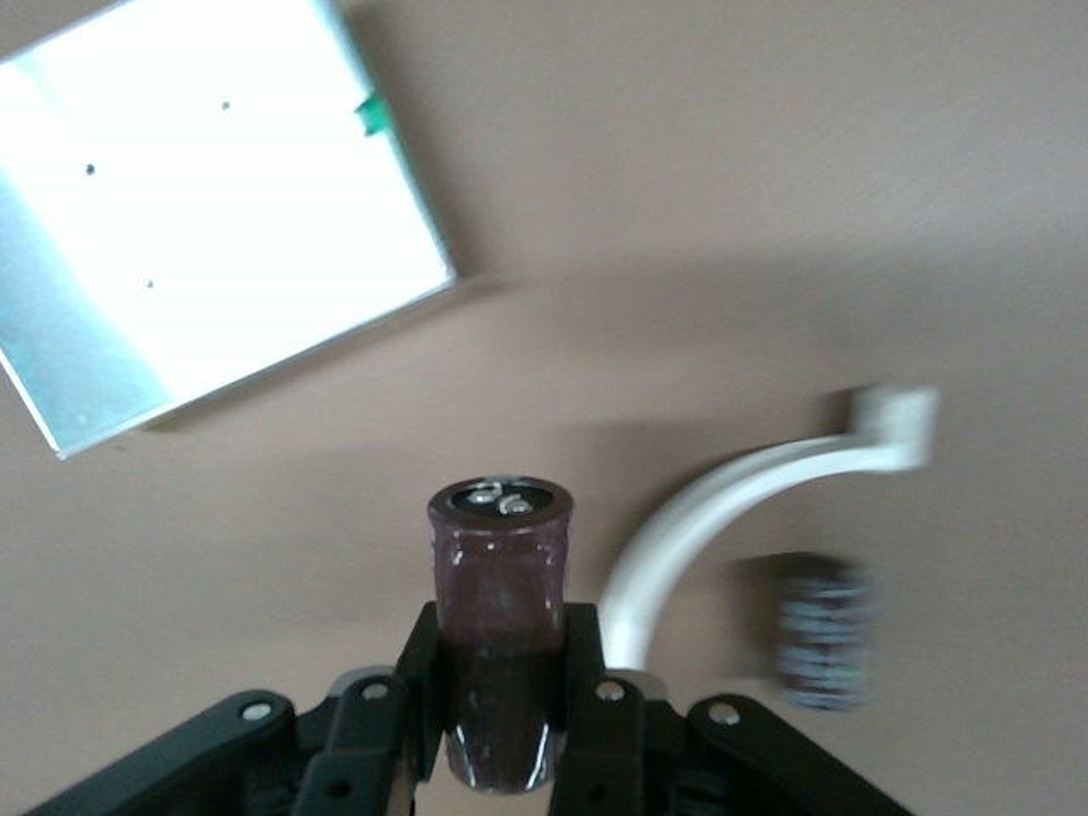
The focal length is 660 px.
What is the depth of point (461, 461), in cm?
23.3
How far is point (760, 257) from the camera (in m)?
0.219
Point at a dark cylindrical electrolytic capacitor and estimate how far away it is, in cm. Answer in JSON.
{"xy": [500, 628], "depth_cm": 12.6}
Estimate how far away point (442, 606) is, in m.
0.133
